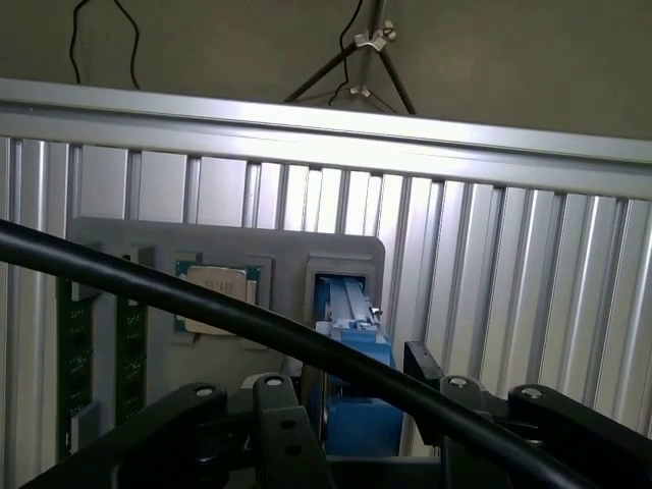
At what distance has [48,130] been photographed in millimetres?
259

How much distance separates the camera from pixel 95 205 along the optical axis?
0.859 ft

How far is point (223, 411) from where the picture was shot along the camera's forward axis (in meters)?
0.098

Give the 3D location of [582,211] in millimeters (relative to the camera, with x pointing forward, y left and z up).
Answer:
(260, -168, 25)

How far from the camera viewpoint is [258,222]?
0.856 feet

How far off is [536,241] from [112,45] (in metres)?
1.199

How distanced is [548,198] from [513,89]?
3.287 ft

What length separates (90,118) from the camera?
0.259 metres

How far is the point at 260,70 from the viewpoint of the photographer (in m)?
1.072

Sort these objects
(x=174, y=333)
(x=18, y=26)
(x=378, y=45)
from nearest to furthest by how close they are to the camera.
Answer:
(x=174, y=333) → (x=378, y=45) → (x=18, y=26)

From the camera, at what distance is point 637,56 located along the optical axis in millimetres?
1088

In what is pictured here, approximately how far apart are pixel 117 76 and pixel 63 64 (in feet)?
0.483

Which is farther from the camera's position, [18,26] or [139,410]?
[18,26]

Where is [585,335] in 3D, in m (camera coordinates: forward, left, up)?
(0.266, -0.174, -0.058)

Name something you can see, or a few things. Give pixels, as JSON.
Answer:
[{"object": "disk", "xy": [351, 336]}, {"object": "black cable", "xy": [153, 290]}]

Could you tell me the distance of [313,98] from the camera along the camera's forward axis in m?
0.987

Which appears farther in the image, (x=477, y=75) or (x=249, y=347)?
(x=477, y=75)

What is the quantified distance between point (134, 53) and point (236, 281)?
3.581ft
